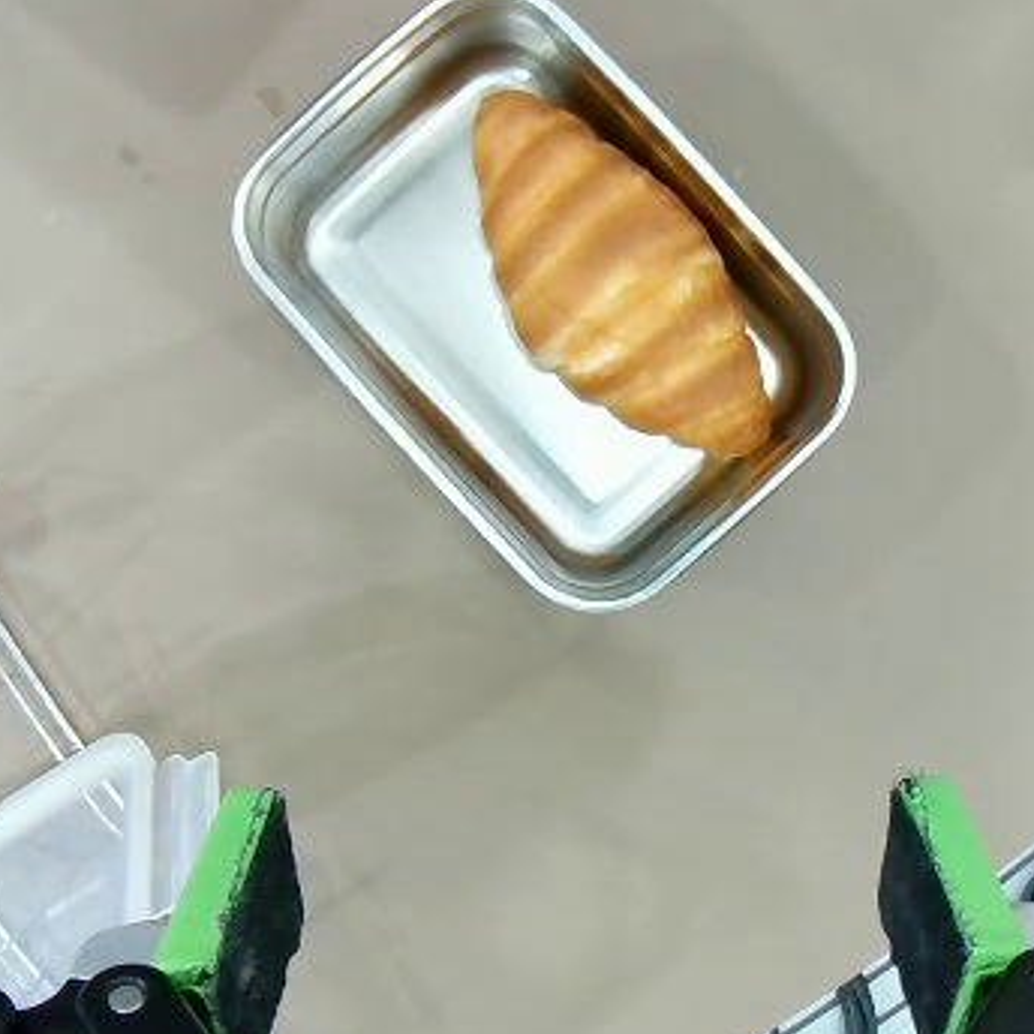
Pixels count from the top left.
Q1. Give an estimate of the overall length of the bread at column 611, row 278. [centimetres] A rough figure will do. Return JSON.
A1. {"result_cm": 14}

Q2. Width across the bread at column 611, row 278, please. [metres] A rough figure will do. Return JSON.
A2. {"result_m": 0.07}

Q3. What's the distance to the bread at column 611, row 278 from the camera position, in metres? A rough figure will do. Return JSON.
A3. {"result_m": 0.33}

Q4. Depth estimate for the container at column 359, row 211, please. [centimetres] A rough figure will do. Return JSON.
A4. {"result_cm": 38}

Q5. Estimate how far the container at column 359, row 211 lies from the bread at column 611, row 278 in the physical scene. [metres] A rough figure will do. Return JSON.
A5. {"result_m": 0.10}

